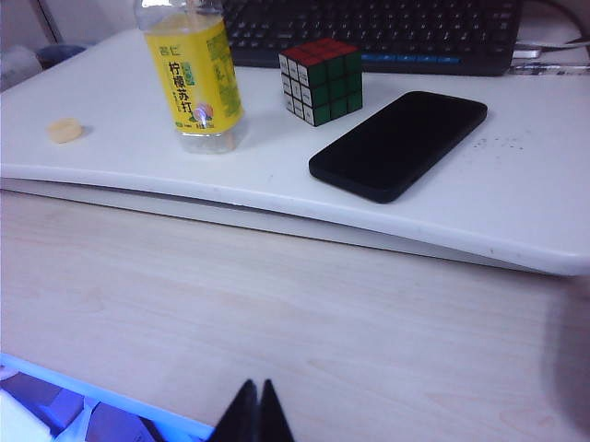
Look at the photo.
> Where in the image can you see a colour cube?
(322, 80)
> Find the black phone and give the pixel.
(398, 142)
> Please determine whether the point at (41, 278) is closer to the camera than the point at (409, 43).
yes
